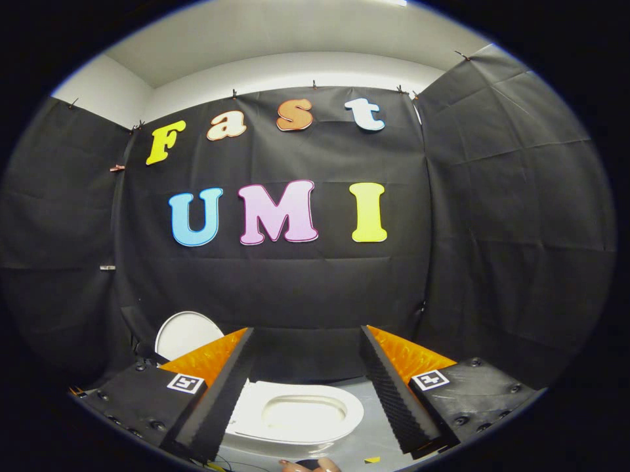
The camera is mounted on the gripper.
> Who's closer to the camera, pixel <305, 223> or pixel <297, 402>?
pixel <297, 402>
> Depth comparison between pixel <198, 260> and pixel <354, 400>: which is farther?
pixel <198, 260>
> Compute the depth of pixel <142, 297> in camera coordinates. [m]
0.932
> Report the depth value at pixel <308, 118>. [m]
1.004
